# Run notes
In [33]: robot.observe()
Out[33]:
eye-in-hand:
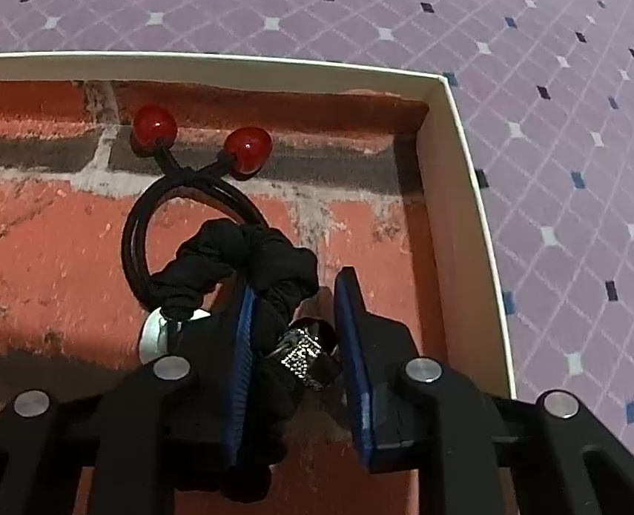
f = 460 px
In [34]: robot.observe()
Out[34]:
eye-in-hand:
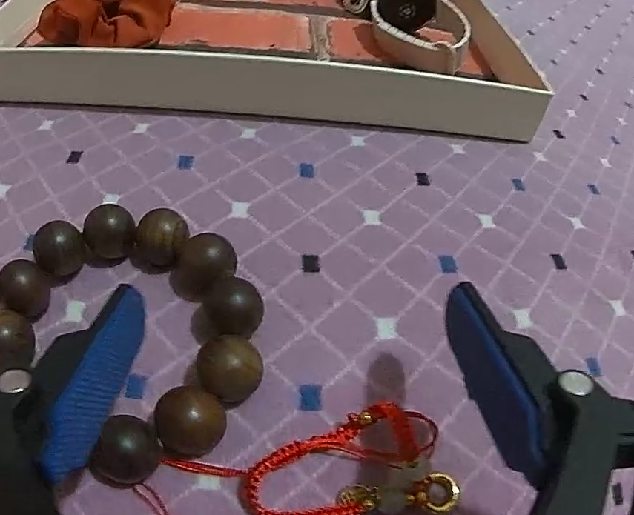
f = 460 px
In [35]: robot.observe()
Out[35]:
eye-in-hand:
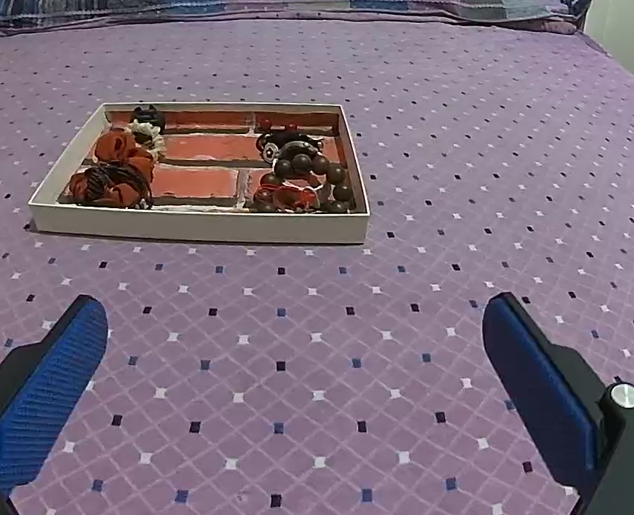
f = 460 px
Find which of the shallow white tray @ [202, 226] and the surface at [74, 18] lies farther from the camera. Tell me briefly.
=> The surface at [74, 18], I'd say.
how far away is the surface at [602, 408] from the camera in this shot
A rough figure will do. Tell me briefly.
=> It's 0.07 m away.
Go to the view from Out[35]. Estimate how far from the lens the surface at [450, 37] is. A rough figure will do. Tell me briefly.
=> The depth is 1.01 m.
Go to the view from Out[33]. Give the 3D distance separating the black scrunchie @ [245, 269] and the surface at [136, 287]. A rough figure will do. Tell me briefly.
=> My estimate is 0.04 m.
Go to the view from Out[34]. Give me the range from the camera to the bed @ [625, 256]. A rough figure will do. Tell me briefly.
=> Approximately 0.19 m.
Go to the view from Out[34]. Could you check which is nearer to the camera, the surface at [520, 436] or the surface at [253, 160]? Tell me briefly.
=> I'd say the surface at [520, 436].
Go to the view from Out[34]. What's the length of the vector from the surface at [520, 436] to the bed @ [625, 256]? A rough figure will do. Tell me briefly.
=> roughly 0.16 m
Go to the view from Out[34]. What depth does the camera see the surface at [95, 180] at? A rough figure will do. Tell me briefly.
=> 0.18 m, roughly.
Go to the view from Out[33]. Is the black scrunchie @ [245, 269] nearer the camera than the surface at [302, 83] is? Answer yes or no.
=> yes
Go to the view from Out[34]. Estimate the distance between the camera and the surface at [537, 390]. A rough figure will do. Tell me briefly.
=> Estimated at 0.07 m.
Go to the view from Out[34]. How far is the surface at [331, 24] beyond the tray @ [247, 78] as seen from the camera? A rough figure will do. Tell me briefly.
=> About 0.09 m.
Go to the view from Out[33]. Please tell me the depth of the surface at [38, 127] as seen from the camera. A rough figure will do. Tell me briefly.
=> It's 0.15 m away.
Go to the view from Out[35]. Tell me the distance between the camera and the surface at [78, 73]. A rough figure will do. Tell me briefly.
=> That's 0.73 m.
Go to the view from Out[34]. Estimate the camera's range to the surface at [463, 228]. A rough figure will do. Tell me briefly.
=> The camera is 0.19 m from the surface at [463, 228].
